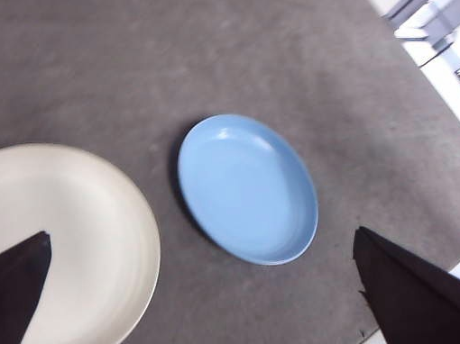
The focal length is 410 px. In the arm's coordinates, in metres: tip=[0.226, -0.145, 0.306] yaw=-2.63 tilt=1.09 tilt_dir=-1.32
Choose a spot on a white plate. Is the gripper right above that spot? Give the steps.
White plate: at (20, 191)
Going straight down, the gripper lands: below the image
Offset right in the image ≈ -0.064 m
Offset up in the image ≈ 0.155 m
Image right, in the arm's axes = (cos(yaw), sin(yaw)) = (cos(-2.63), sin(-2.63)) = (-0.872, -0.490)
Image up, in the arm's axes = (-sin(yaw), cos(yaw)) = (0.490, -0.872)
Move = offset right × image right + offset up × image up = -0.064 × (-0.872, -0.490) + 0.155 × (0.490, -0.872) = (0.132, -0.104) m
New position = tip + move = (0.226, -0.145) + (0.132, -0.104) = (0.358, -0.249) m
Distance to move = √(0.132² + (-0.104)²) = 0.168 m
Lined up (within 0.02 m)? 0.168 ≥ 0.02, so no
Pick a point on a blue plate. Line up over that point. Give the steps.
Blue plate: at (248, 192)
Going straight down, the gripper lands: below the image
Offset right in the image ≈ 0.190 m
Offset up in the image ≈ 0.219 m
Image right, in the arm's axes = (cos(yaw), sin(yaw)) = (cos(-2.63), sin(-2.63)) = (-0.872, -0.490)
Image up, in the arm's axes = (-sin(yaw), cos(yaw)) = (0.490, -0.872)
Move = offset right × image right + offset up × image up = 0.190 × (-0.872, -0.490) + 0.219 × (0.490, -0.872) = (-0.058, -0.284) m
New position = tip + move = (0.226, -0.145) + (-0.058, -0.284) = (0.168, -0.429) m
Distance to move = √((-0.058)² + (-0.284)²) = 0.290 m
Already lined up (within 0.02 m)? 0.290 ≥ 0.02, so no
